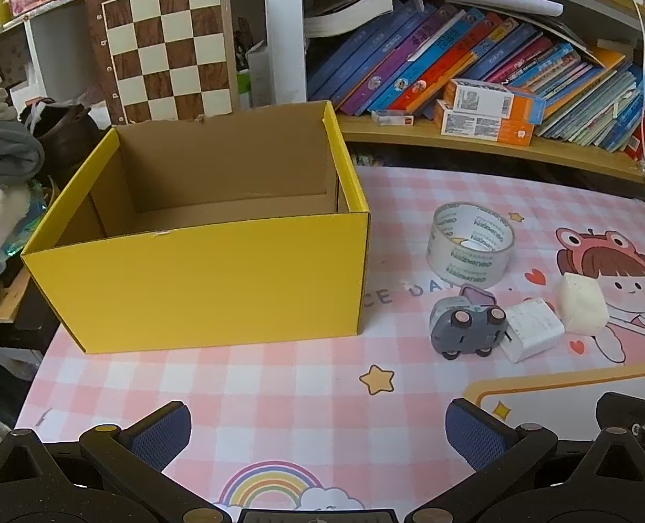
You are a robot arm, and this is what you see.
Query: What is the distance between the camera and the spot at (x=295, y=226), in cm?
Result: 23.1 cm
Query: What's the camera depth reading for the spot at (x=333, y=85), in cm?
Result: 54.3 cm
Query: In terms of distance to the camera, which is greater: the spot at (x=58, y=189) or the spot at (x=371, y=508)?
Result: the spot at (x=58, y=189)
Query: I'm wondering how far the spot at (x=300, y=315) is from the spot at (x=594, y=150). I need it in cm.
Result: 62.8 cm
Query: Report the point-to-point distance between the spot at (x=295, y=226) and the spot at (x=333, y=85). I need it in cm.
Result: 39.7 cm
